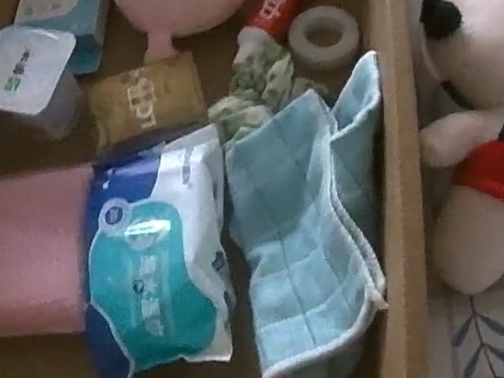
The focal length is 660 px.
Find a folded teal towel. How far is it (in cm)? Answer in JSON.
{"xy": [308, 222], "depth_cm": 35.1}
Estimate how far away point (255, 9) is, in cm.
41.7
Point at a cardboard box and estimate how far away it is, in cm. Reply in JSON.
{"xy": [395, 66], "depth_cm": 29.0}
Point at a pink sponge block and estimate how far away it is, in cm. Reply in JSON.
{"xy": [22, 257], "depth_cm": 35.5}
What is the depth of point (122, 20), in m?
0.428
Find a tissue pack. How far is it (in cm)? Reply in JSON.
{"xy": [152, 266], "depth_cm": 32.6}
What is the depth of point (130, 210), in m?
0.342
